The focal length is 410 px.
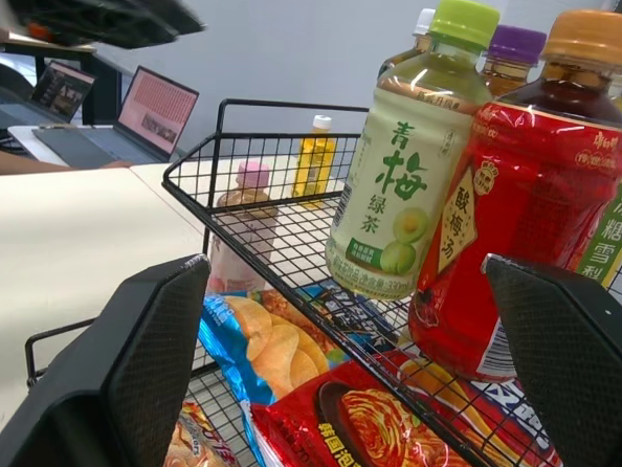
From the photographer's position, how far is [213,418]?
1.009ft

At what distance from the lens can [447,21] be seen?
18.1 cm

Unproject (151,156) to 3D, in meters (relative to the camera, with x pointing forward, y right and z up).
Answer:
(1.115, -0.433, 0.209)

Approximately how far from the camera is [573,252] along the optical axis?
6.15 inches

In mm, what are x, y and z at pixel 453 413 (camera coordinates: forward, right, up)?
(239, 84, -105)

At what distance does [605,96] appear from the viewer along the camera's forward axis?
0.485ft

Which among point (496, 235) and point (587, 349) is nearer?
point (587, 349)

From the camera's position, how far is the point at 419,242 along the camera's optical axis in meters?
0.209

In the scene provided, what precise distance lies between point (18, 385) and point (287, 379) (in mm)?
205

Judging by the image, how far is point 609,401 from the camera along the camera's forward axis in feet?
0.202

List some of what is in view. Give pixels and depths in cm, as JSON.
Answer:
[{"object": "laptop", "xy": [148, 113], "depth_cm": 117.9}]

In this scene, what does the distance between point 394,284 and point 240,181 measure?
0.206 metres

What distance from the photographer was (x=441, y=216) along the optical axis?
0.190 meters

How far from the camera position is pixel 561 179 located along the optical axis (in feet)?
0.465

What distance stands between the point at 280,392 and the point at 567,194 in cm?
19.7

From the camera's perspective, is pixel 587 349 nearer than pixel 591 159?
Yes

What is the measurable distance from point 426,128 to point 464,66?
0.121 feet
